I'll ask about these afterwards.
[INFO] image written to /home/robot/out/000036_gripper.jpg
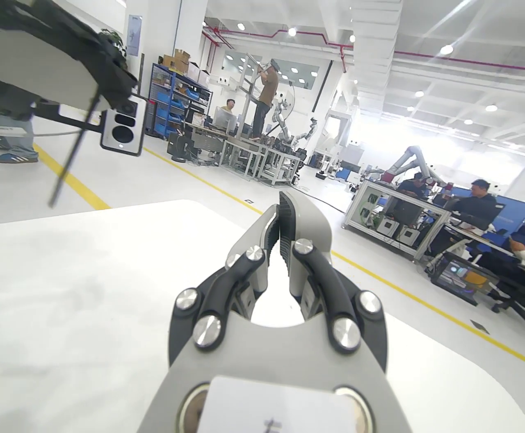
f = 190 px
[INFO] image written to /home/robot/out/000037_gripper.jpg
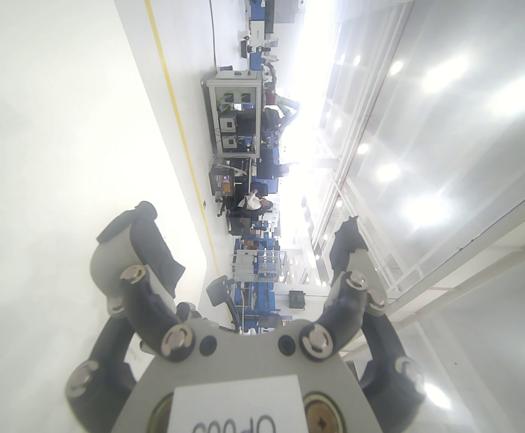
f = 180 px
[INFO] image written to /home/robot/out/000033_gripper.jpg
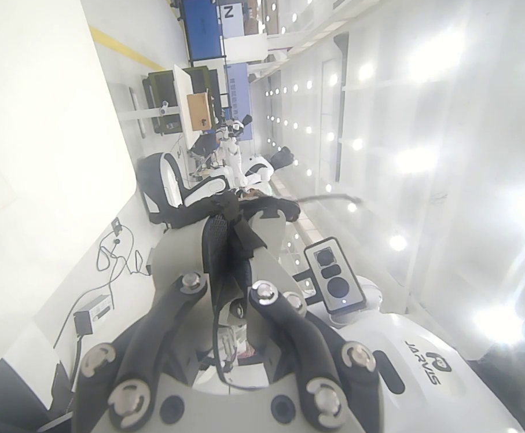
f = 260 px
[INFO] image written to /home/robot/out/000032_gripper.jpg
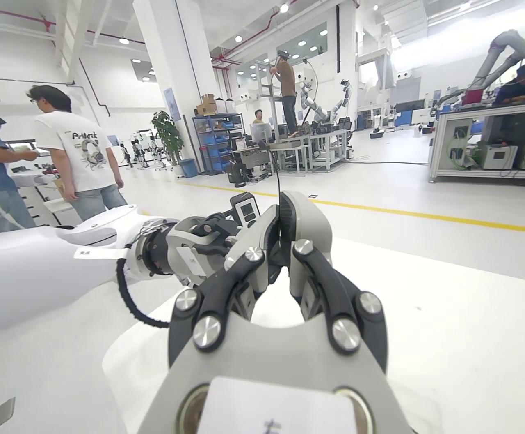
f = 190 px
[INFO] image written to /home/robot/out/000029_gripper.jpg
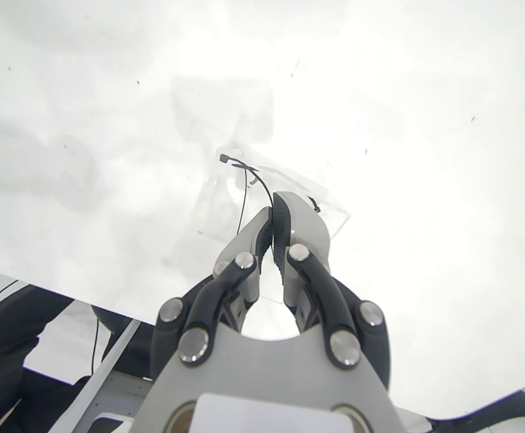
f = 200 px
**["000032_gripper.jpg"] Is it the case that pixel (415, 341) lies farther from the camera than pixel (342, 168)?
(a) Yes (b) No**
(b) No

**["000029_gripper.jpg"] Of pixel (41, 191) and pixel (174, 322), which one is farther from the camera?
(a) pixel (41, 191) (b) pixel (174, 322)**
(a) pixel (41, 191)

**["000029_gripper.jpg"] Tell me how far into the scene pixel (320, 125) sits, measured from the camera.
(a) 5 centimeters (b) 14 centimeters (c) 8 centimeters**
(b) 14 centimeters

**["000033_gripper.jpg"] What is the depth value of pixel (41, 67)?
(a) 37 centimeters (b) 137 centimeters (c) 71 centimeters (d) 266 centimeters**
(a) 37 centimeters

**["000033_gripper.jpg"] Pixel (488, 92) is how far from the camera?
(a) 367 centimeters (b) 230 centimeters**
(a) 367 centimeters

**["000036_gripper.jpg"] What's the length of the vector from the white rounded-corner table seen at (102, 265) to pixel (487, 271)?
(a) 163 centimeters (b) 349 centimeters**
(b) 349 centimeters

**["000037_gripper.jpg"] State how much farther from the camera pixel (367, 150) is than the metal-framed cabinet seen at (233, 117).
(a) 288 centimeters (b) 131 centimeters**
(a) 288 centimeters

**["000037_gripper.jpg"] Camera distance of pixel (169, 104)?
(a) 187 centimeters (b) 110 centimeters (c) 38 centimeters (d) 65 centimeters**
(a) 187 centimeters

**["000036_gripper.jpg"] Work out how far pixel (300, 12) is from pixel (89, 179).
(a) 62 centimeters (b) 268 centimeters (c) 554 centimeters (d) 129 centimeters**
(c) 554 centimeters

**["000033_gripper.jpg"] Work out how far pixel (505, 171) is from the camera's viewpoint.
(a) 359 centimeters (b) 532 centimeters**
(a) 359 centimeters

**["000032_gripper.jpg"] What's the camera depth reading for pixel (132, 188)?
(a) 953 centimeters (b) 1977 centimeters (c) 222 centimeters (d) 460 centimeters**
(d) 460 centimeters

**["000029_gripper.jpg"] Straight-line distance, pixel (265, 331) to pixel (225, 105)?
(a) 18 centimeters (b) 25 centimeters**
(b) 25 centimeters

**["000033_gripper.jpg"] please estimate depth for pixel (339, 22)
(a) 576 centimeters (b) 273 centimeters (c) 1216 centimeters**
(a) 576 centimeters

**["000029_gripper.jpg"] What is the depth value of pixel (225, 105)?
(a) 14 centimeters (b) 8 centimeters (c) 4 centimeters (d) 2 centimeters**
(a) 14 centimeters

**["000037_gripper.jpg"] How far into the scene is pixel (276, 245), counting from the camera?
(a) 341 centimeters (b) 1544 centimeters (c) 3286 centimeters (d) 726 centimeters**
(d) 726 centimeters

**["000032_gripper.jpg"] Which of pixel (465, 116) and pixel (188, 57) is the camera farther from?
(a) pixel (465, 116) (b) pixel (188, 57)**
(b) pixel (188, 57)

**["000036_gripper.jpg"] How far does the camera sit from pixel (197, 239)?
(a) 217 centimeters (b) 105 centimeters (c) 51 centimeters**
(c) 51 centimeters

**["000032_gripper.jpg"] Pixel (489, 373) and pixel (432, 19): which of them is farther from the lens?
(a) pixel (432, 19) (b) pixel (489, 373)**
(a) pixel (432, 19)

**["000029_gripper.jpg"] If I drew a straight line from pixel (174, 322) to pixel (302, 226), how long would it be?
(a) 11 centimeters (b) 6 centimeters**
(b) 6 centimeters

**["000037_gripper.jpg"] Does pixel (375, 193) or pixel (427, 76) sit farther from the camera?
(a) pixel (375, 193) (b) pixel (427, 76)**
(a) pixel (375, 193)

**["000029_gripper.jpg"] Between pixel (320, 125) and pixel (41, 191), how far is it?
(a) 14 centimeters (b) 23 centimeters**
(b) 23 centimeters

